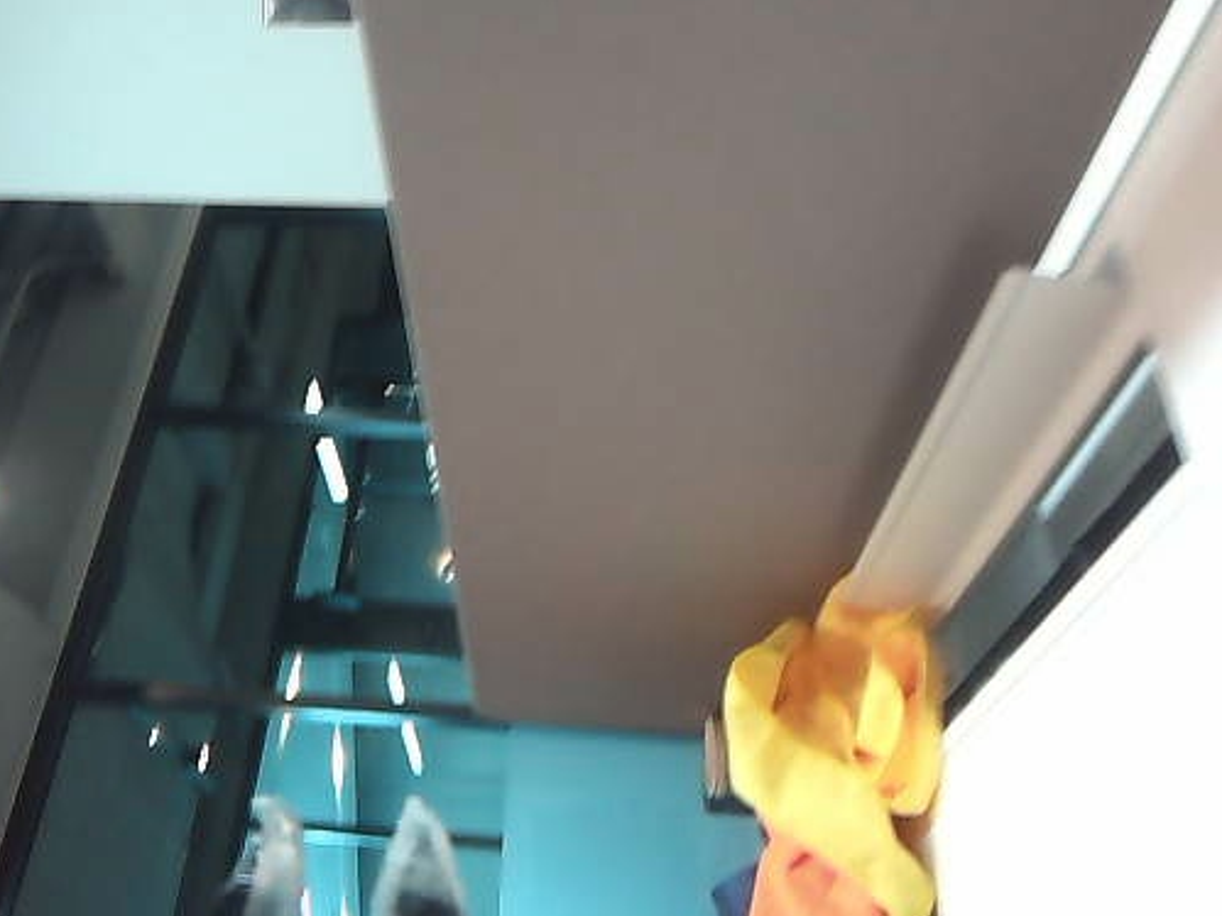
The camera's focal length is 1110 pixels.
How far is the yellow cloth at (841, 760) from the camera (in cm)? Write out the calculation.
Real size ~ 14.0 cm
Opposite edges: (730, 760), (939, 760)
Apparent size = 939 - 730 = 209 px
Depth = focal length * real size / apparent size = 1110 * 14.0 / 209 = 74.4 cm
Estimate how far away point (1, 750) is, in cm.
341.8
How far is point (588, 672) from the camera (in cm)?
104.8
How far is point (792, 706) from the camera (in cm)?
83.9
